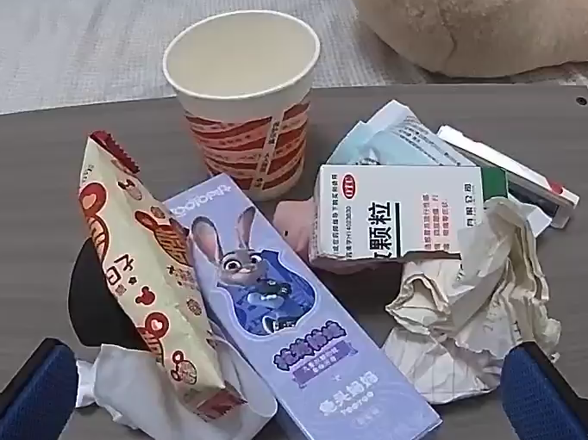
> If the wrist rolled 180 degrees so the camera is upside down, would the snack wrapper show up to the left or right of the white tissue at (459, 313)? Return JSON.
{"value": "right"}
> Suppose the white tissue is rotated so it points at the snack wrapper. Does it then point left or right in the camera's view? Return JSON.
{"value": "left"}
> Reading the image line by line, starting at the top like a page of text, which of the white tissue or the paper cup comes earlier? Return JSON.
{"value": "the paper cup"}
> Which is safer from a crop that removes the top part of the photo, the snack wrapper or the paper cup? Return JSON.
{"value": "the snack wrapper"}
